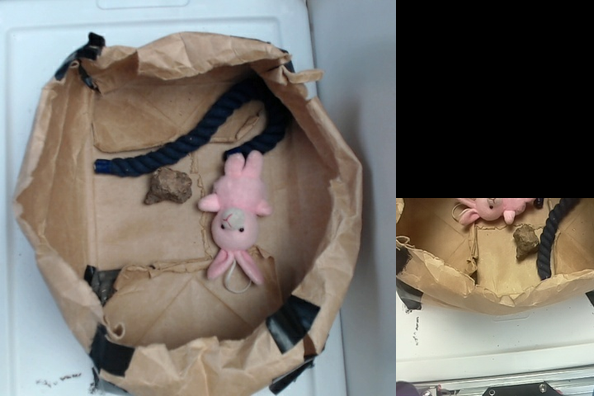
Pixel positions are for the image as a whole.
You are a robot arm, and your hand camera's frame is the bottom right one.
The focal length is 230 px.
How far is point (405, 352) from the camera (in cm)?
28.8
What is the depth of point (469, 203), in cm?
28.1
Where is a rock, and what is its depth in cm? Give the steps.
Pixel: (525, 241)
Edges: (523, 224), (528, 254)
Span in pixels = √((528 − 523)² + (254 − 224)²) = 30 px
Actual span ≈ 3.5 cm
Depth = focal length × actual span ÷ span in pixels = 230 × 3.5 ÷ 30 = 26.8 cm
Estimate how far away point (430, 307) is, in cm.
29.1
